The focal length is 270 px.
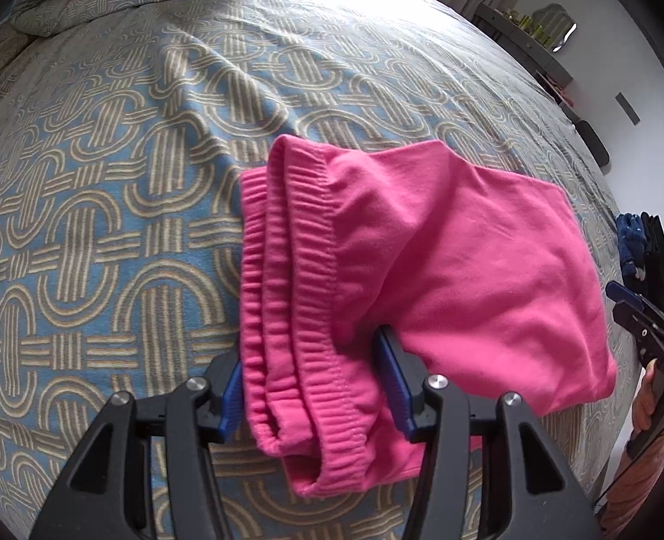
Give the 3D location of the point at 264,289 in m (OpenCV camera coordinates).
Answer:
(-0.025, 0.007, 0.099)

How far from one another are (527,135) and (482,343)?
32.7 cm

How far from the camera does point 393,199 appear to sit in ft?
0.381

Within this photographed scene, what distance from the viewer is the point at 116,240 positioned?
4.22 inches

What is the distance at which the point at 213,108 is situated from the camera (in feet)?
0.486

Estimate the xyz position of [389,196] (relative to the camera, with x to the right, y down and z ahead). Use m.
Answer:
(0.025, -0.032, 0.114)

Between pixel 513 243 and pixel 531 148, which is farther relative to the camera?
pixel 531 148

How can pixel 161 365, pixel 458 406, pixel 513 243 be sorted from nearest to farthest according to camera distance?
1. pixel 458 406
2. pixel 161 365
3. pixel 513 243

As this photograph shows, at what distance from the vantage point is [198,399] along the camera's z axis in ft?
0.227

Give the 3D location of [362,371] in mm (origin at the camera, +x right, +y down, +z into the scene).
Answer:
(13, 41, 105)

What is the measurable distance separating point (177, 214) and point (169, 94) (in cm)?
11.5

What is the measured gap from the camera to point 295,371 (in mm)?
93

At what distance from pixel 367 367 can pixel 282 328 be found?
0.130 ft

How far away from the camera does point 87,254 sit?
0.324 ft

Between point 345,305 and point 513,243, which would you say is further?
point 513,243

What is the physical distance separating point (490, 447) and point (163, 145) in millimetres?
219

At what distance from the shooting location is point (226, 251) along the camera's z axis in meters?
0.122

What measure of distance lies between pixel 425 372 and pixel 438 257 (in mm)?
67

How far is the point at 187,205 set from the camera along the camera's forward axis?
0.124m

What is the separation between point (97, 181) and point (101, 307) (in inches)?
3.23

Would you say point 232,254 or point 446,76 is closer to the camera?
point 232,254

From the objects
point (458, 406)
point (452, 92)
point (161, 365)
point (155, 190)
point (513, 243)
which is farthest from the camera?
point (452, 92)

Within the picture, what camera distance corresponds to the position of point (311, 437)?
82 millimetres
